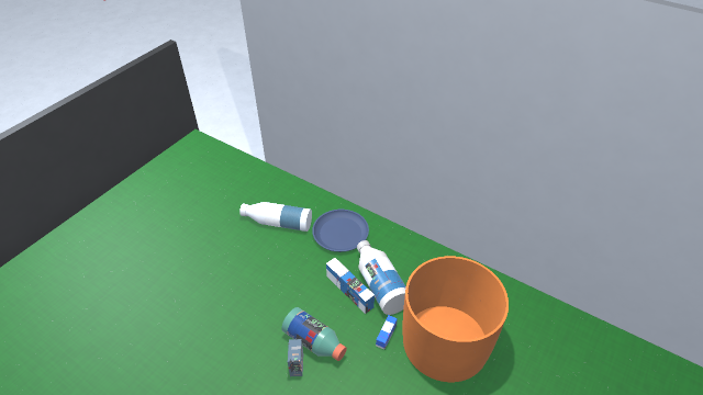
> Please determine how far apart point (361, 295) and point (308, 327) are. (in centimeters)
roughly 13 cm
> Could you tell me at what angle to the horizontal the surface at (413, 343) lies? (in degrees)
roughly 88°
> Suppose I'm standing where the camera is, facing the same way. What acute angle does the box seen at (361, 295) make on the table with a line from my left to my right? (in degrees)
roughly 50°
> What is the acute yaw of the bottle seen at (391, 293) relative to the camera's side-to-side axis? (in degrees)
roughly 66°
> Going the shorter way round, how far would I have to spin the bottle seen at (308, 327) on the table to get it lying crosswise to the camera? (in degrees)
roughly 36°
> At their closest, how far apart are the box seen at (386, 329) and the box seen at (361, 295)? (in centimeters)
roughly 4 cm
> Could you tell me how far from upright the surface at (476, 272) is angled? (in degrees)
roughly 0°
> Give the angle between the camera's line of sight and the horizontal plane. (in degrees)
roughly 45°
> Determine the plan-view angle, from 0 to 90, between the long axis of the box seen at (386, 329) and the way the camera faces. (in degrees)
roughly 26°
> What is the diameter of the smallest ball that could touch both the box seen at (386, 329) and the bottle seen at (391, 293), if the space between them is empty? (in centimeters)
roughly 1 cm
